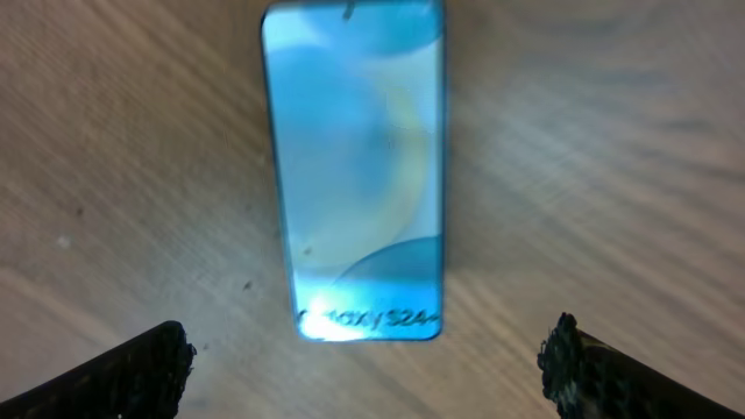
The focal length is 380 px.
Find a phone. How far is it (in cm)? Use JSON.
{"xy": [355, 51], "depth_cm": 15.2}
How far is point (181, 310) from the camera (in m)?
0.208
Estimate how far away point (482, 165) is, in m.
0.173
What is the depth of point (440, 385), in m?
0.211
